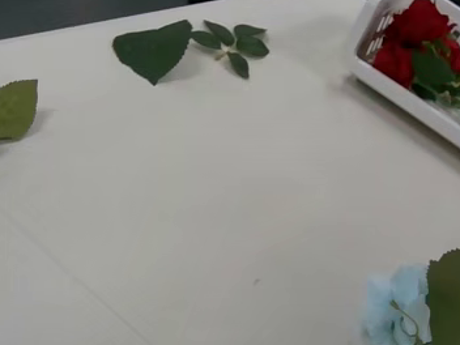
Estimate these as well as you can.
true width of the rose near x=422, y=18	6.9 cm
